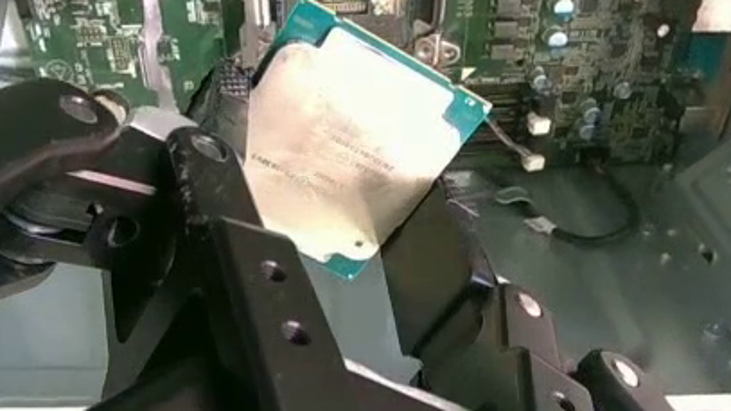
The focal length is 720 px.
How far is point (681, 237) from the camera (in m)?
0.291
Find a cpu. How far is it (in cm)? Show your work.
Pixel: (351, 140)
Edge pixels: (250, 91), (424, 194)
Span in the image = √((424 − 250)² + (194 − 91)²) = 202 px
Real span ≈ 4.2 cm
Distance = focal length × real span ÷ span in the image = 720 × 4.2 ÷ 202 = 15.0 cm
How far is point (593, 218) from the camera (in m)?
0.321
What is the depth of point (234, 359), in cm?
7.5
